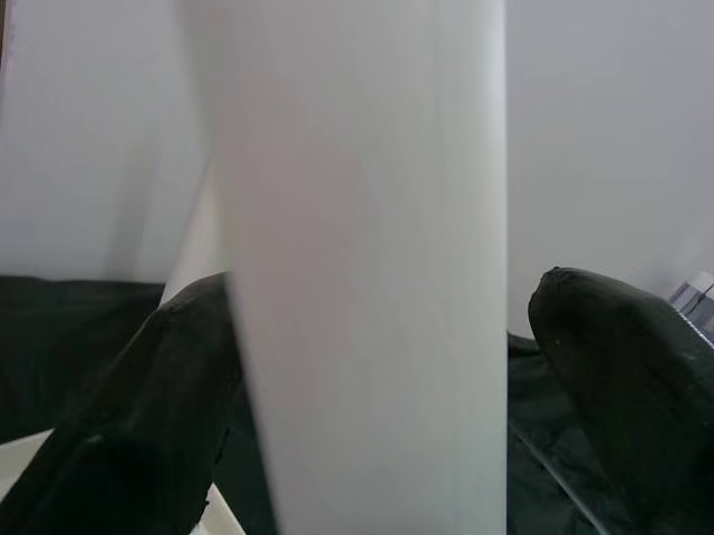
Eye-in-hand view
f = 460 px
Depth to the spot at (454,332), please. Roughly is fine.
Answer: 7 cm.
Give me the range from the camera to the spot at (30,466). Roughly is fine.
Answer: 6 cm.
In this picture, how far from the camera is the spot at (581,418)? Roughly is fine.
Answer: 8 cm.
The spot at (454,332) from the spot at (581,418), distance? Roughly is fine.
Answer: 3 cm.
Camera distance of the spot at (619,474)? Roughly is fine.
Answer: 7 cm.
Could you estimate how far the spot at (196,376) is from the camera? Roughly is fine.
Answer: 6 cm.
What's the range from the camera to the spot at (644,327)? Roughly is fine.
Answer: 7 cm.
